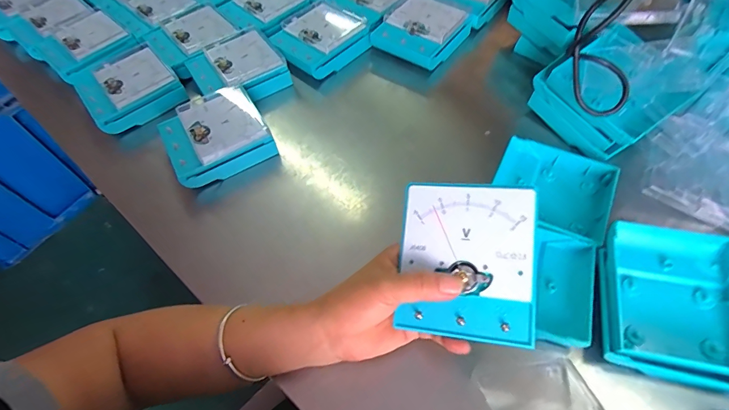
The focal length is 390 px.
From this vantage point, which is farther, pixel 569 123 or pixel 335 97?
pixel 335 97

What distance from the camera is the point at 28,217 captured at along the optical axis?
4.053ft

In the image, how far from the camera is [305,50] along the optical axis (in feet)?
1.735

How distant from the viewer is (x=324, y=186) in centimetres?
44.3

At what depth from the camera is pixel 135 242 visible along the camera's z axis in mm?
1270

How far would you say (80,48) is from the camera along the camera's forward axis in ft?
1.778

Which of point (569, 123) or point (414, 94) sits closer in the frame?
point (569, 123)

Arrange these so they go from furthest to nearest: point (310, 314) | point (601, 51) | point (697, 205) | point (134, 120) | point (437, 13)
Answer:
point (437, 13) > point (134, 120) > point (601, 51) > point (697, 205) > point (310, 314)

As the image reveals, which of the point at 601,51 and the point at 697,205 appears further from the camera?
the point at 601,51

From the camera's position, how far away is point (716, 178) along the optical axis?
37.4 cm

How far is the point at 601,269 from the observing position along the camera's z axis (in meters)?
0.350

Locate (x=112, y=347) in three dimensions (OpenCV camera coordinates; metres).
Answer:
(-0.200, 0.113, 0.307)

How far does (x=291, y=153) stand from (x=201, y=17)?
0.288 m

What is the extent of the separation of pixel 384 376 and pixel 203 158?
29.8 cm

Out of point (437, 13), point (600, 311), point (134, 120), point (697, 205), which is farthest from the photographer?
point (437, 13)

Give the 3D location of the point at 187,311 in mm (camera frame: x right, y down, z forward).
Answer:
(-154, 93, 338)

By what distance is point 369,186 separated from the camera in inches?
17.34

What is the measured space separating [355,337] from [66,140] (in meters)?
0.726

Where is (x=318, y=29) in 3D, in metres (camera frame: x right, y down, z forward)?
(-0.064, -0.247, 0.544)

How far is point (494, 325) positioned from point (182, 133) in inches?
15.42

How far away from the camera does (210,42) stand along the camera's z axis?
541mm

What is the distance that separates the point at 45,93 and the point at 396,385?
749mm

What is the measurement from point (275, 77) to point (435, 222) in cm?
33.4
